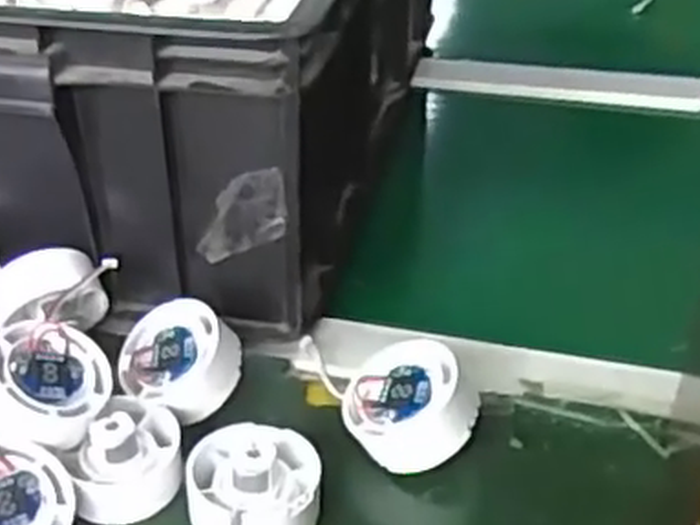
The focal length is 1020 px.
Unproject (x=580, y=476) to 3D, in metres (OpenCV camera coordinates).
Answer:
(0.097, 0.091, 0.449)

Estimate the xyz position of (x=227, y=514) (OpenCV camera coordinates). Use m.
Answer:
(-0.050, 0.101, 0.406)

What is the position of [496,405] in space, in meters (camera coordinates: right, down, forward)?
(0.065, 0.065, 0.473)

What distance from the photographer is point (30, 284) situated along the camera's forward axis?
50.0 centimetres

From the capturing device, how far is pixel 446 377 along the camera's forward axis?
43.7cm

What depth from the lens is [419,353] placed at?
0.457 m

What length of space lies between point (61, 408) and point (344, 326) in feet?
0.534

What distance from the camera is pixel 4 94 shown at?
0.443 m

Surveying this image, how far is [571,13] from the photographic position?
3.446ft

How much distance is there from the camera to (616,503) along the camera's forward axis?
437mm

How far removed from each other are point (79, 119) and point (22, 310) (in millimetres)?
98

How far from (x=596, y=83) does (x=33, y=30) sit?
0.476 m

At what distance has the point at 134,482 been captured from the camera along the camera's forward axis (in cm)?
42.7

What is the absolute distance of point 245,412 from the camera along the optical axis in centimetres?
47.2

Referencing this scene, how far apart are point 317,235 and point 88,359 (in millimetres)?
159

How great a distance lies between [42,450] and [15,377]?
3.2 centimetres

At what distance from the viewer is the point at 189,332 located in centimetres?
46.9
